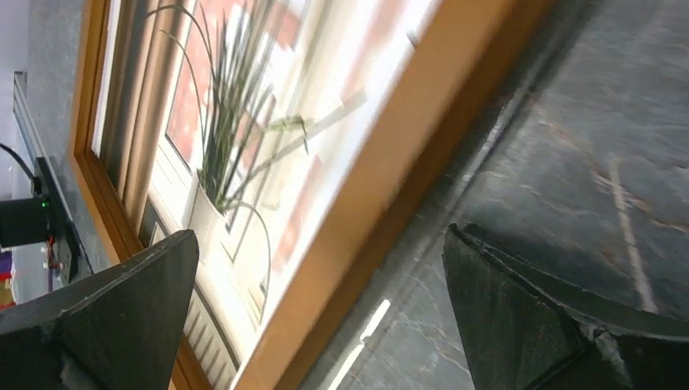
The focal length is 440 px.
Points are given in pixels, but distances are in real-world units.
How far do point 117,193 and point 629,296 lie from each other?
387 millimetres

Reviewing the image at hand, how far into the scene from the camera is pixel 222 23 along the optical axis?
235 mm

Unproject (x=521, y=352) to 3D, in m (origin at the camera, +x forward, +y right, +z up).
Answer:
(0.093, 0.037, -0.033)

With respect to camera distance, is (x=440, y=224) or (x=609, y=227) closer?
(x=609, y=227)

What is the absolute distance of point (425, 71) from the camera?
5.45 inches

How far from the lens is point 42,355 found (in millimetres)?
66

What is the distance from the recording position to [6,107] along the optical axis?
732 millimetres

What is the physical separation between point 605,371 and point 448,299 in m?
0.094

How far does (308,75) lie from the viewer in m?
0.191

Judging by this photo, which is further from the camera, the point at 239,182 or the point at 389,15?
the point at 239,182

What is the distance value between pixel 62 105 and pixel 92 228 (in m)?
0.163

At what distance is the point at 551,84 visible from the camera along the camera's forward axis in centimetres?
12.7

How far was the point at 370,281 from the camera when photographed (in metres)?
0.185

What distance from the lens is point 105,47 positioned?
1.198ft

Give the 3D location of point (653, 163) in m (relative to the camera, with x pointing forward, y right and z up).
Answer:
(0.113, 0.078, 0.008)

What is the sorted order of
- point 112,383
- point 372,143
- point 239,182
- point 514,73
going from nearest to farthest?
point 112,383
point 514,73
point 372,143
point 239,182

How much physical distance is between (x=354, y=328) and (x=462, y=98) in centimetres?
11.2

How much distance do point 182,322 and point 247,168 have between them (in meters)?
0.112

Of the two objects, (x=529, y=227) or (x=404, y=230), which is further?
(x=404, y=230)

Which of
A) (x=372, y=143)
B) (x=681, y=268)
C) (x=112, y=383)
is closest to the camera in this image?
(x=112, y=383)

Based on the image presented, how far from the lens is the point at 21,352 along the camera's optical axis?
0.061 metres

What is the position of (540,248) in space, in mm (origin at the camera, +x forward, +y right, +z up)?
(135, 60, -16)

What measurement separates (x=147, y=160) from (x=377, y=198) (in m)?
0.240
